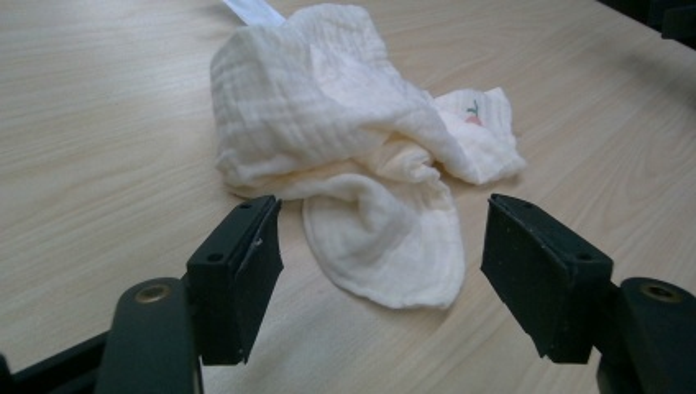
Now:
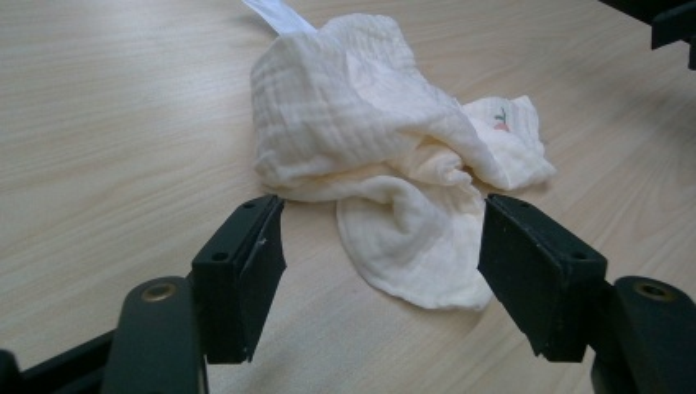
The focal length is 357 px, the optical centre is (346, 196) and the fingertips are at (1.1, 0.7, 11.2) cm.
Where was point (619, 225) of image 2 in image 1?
[588, 217]
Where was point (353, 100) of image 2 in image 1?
[315, 97]
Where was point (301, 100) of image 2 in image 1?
[259, 97]
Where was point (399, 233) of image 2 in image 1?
[365, 232]
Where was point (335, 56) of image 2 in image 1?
[297, 50]
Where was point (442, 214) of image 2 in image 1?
[410, 211]
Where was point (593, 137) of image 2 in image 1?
[566, 128]
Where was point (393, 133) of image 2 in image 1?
[356, 130]
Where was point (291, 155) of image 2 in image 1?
[251, 153]
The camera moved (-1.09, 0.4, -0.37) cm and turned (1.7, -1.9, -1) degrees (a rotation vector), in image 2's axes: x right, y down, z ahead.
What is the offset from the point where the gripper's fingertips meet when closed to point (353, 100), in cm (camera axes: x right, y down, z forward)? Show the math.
Same point in image 1: (315, 97)
Lens distortion: small
Corrected for the turn = (315, 97) rotated by (-1.7, 1.9, 1) degrees = (329, 108)
Disparity in x = 329 - 353 = -24 px
Pixels from centre = 329 - 346 = -17 px
Depth = (focal length · move right - pixels from centre · move ahead) / disparity = (357 · (-1.09) - (-17) · (-0.37)) / (-24) = (-389.13 - 6.29) / (-24) = -395.42 / (-24) = 16.5 cm
Right of the camera = (x - centre x) · depth / focal length = (353 - 346) · 16.5 / 357 = 0.3 cm
Down from the camera = (y - centre y) · depth / focal length = (100 - 196) · 16.5 / 357 = -4.4 cm
From the fingertips = (right, down, depth) - fingertips = (0.3, -4.4, 16.5) - (1.1, 0.7, 11.2) = (-0.8, -5.1, 5.3) cm
Would the fingertips close on that exact spot? no
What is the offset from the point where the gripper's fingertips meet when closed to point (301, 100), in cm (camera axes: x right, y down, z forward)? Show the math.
Same point in image 1: (259, 97)
Lens distortion: small
Corrected for the turn = (259, 97) rotated by (-1.7, 1.9, 1) degrees = (274, 108)
Disparity in x = 274 - 301 = -27 px
Pixels from centre = 274 - 346 = -72 px
Depth = (focal length · move right - pixels from centre · move ahead) / disparity = (357 · (-1.09) - (-72) · (-0.37)) / (-27) = (-389.13 - 26.64) / (-27) = -415.77 / (-27) = 15.4 cm
Right of the camera = (x - centre x) · depth / focal length = (301 - 346) · 15.4 / 357 = -1.9 cm
Down from the camera = (y - centre y) · depth / focal length = (100 - 196) · 15.4 / 357 = -4.1 cm
From the fingertips = (right, down, depth) - fingertips = (-1.9, -4.1, 15.4) - (1.1, 0.7, 11.2) = (-3.0, -4.8, 4.2) cm
Would the fingertips close on that exact spot? no
